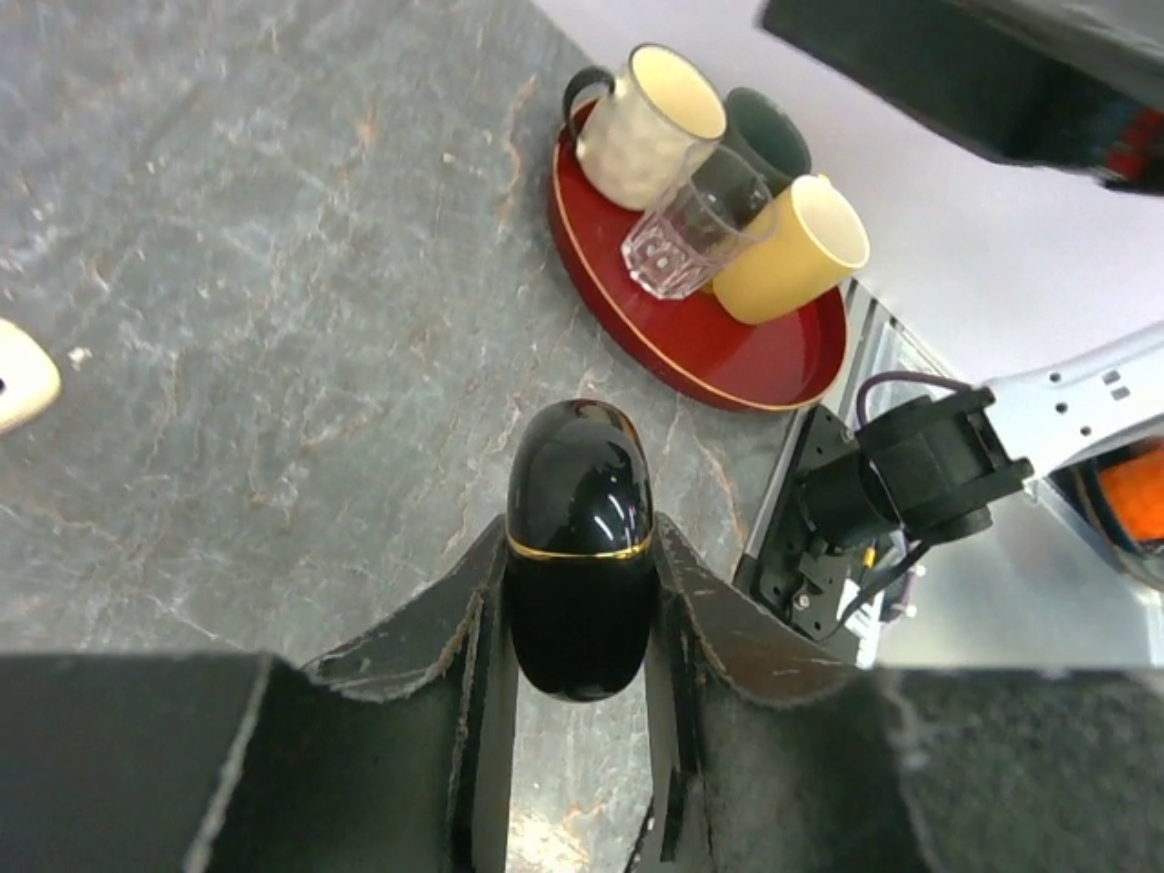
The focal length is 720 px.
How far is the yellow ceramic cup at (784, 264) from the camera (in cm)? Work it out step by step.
True size ≈ 12.1 cm
Endpoints: (730, 314), (849, 204)
Size in the image = √((849 - 730)² + (314 - 204)²) = 162 px
Distance from the camera = focal length · true size / size in the image = 720 · 12.1 / 162 = 53.8 cm
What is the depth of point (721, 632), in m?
0.087
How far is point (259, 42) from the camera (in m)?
0.438
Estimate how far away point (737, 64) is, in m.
0.633
